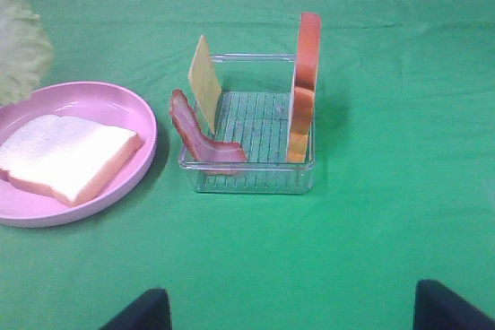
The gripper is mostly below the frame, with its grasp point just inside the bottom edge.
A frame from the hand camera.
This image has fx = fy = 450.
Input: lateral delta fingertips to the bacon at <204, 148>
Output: Something like 8 centimetres left.
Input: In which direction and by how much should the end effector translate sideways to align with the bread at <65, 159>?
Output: Should be 22 centimetres left.
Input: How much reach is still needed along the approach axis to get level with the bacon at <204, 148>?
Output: About 38 centimetres, forward only.
